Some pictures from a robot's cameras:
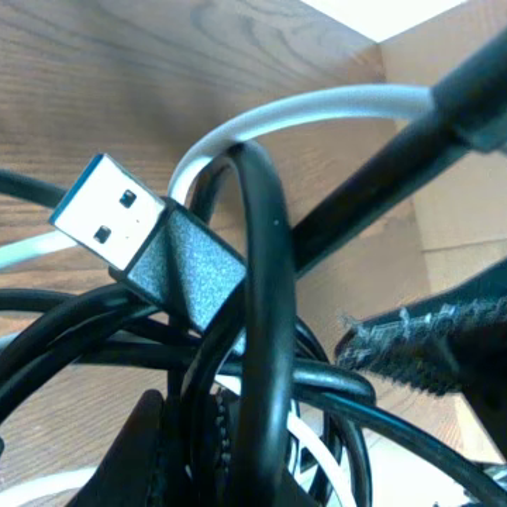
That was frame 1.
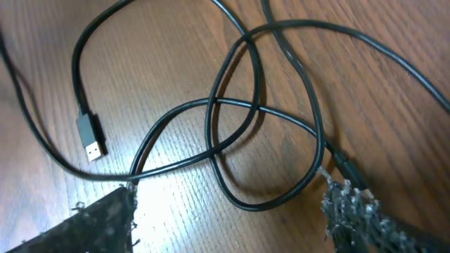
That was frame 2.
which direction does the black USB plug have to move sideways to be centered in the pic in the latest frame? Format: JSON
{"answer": "right"}

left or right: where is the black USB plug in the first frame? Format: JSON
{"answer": "left"}

